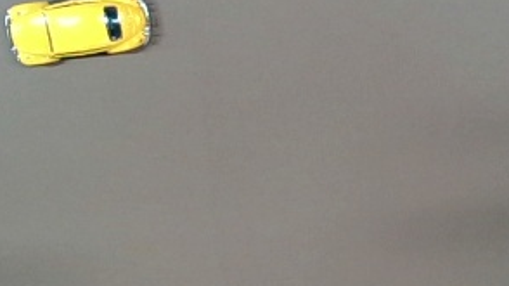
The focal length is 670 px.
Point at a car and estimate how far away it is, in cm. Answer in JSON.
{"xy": [108, 21], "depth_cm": 49.7}
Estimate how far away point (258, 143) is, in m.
0.552
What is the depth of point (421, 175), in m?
0.557
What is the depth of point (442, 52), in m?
0.533
